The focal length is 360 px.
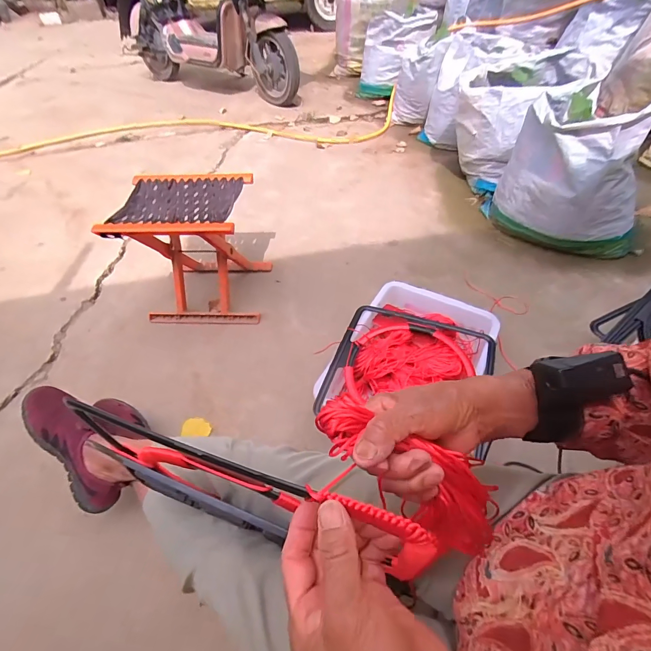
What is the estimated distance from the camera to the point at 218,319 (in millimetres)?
1045

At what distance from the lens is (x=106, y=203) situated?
1653mm

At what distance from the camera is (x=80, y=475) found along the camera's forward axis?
620 millimetres

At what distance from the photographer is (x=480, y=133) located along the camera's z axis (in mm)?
1298

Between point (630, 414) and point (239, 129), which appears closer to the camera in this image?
point (630, 414)

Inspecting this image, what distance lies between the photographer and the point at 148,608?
0.612 metres

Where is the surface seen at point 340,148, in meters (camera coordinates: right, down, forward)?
(0.078, -0.935, 1.887)

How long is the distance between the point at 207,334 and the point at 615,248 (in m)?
1.262

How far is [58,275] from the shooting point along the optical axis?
1.232 metres

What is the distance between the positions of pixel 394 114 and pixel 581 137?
137.0 centimetres

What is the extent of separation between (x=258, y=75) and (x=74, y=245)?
169.2 centimetres

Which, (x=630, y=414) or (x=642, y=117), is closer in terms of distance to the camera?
(x=630, y=414)

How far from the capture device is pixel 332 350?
95.1 cm

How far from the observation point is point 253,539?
42.3 centimetres

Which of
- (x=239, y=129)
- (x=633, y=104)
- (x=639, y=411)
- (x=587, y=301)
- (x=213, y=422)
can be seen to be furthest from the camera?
(x=239, y=129)

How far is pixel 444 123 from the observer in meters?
1.668

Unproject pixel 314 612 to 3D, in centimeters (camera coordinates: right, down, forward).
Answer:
(-0.6, 17.1, 21.3)

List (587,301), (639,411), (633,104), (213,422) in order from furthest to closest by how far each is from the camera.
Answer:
1. (633,104)
2. (587,301)
3. (213,422)
4. (639,411)

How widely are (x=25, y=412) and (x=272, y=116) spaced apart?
2164mm

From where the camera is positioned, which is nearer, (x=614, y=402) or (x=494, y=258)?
(x=614, y=402)

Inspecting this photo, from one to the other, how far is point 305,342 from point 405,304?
0.290m

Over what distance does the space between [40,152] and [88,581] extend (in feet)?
7.114

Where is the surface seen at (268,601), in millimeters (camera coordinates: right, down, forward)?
(-56, 273, 353)
